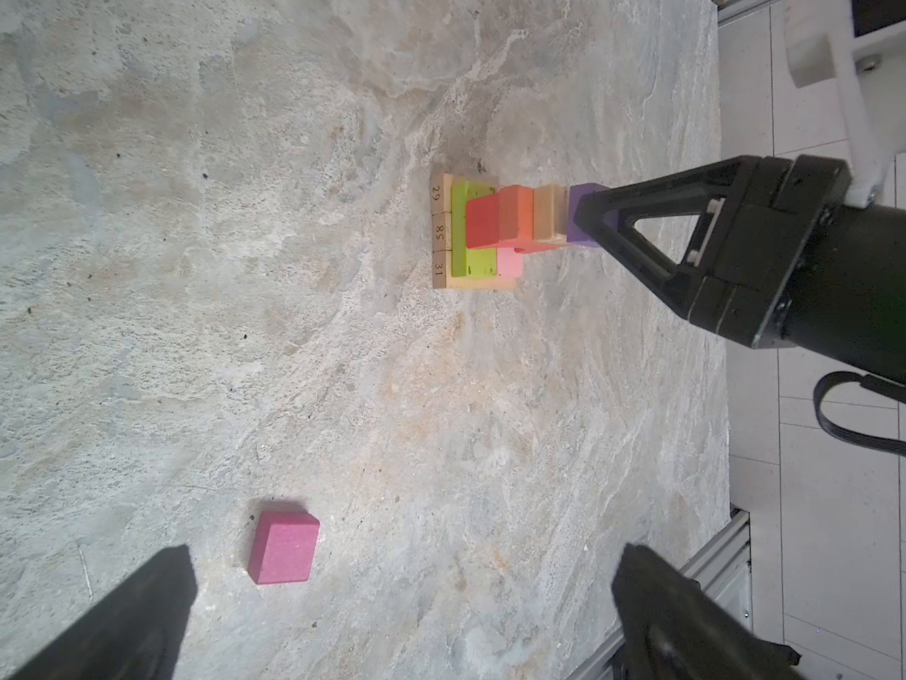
- If the pink block near column 280, row 561 is struck on the side facing away from the green block near column 470, row 261, which way does it get knocked from the camera's view, right or left?
- right
- In this photo, which edge of the green block near column 470, row 261 faces toward the pink block near column 280, row 561: right or left?
- left
- Treating the image as a 2D array with row 0 at the bottom, is the pink block near column 280, row 561 in a higher-numbered row than the green block near column 470, row 261?
- no
